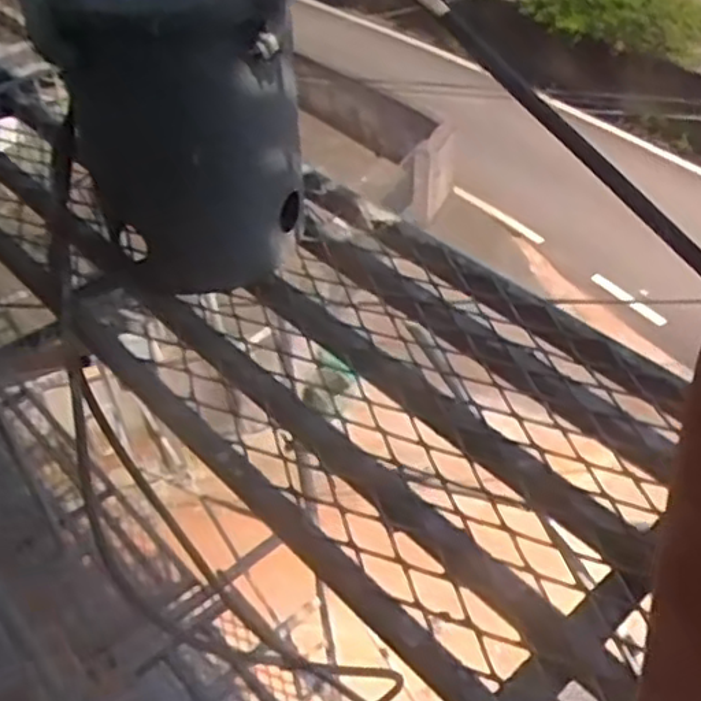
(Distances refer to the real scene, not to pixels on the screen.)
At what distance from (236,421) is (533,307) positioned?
1.197 ft

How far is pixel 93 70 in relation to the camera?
0.85 meters

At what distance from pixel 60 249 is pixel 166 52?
38.1 cm

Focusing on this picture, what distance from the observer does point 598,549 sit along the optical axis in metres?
0.71

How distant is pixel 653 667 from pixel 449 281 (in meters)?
0.70

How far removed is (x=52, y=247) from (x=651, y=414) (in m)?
0.78

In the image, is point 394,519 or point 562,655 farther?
point 394,519

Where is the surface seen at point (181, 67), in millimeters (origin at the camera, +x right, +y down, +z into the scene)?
(-177, -296, 870)

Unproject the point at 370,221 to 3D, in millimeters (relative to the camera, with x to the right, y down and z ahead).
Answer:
(27, -174, 1117)

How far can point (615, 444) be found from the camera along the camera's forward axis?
31.31 inches

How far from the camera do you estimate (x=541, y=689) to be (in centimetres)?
65.7

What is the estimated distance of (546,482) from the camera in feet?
2.50

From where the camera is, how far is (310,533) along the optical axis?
0.74m

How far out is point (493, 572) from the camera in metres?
0.70

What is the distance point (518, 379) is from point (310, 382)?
0.719ft

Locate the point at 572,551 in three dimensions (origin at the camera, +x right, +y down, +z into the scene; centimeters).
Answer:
(19.4, 17.4, 72.9)

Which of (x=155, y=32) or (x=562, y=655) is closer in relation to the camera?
(x=562, y=655)

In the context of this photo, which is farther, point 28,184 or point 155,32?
point 28,184

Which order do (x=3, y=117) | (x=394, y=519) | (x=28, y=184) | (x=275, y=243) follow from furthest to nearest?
(x=3, y=117) → (x=28, y=184) → (x=275, y=243) → (x=394, y=519)

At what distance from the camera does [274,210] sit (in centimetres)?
100.0

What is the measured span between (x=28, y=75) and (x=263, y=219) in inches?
34.36

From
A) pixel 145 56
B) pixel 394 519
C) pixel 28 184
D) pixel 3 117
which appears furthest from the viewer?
pixel 3 117

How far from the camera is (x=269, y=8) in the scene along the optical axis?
2.703 ft
